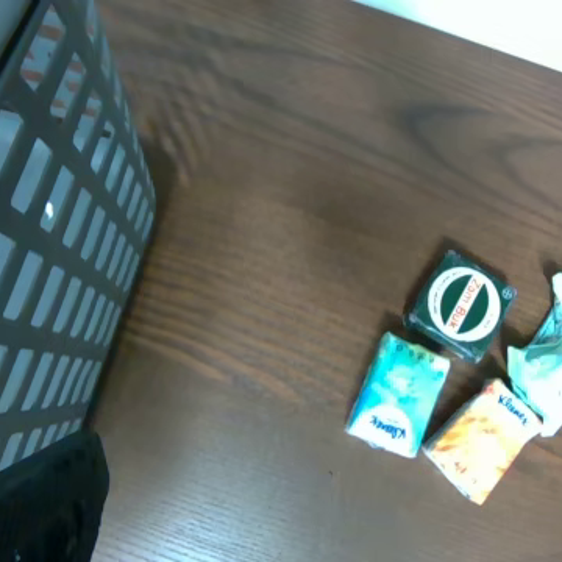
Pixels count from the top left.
### in the cam frame, jaws up or down toward the grey basket at pixel (2, 194)
Up

### how far do the fingers have to go forward to get to the grey basket at pixel (2, 194)
Give it in cm.
Around 8.7 cm

### Is the mint packet at pixel (408, 372) positioned to the left or right of the gripper in this frame?
Right

### Left or right of the gripper: the grey basket at pixel (2, 194)?
Left

### Suppose you drive the end effector forward by 10 cm. Would you still come up short of the mint packet at pixel (408, 372)? Reply YES or NO.
YES

